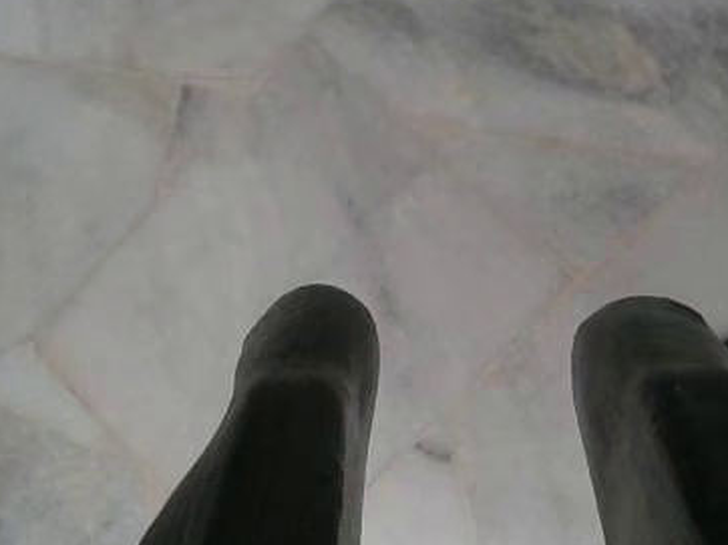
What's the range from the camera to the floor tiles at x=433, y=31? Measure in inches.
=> 26.7 in
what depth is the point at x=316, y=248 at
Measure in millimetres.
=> 696 mm
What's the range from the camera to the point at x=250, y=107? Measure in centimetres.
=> 71.8 cm
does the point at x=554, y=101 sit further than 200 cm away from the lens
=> no
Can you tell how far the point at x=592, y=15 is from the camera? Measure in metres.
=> 0.646 m
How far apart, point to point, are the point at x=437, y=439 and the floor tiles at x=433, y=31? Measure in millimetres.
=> 333 mm
